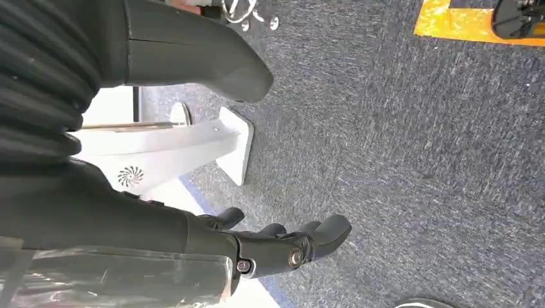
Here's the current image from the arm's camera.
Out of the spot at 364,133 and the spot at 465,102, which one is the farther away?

spot at 364,133

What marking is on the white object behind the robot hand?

It has a round black design of short curved strokes spreading out from the centre, like a pinwheel.

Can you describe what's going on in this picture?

A black robotic hand with its fingers held apart reaches in from the left over a carpeted floor. Behind it is a white object with a flat end, and a white cable lies near the top edge. Something bright orange with a black item on it shows in the top right corner.

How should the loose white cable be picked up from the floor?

Gently, without yanking it

